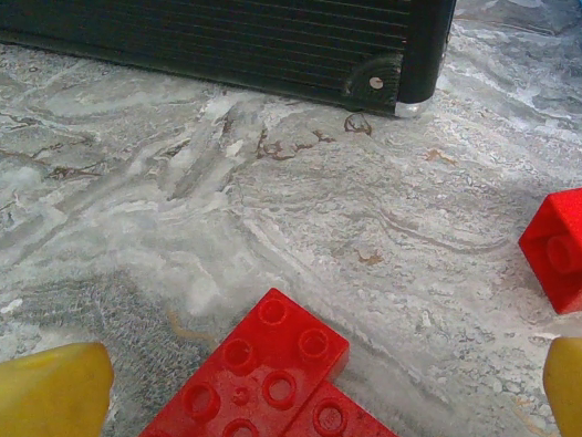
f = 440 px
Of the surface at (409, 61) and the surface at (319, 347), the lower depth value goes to the surface at (319, 347).
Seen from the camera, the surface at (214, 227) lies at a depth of 18 cm.
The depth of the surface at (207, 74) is 22 cm.
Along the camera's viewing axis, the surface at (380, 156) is 20 cm out.
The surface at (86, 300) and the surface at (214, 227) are 6 cm apart.
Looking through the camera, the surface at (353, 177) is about 19 cm away.
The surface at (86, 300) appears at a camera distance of 17 cm.
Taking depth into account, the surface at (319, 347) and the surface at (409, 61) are 12 cm apart.
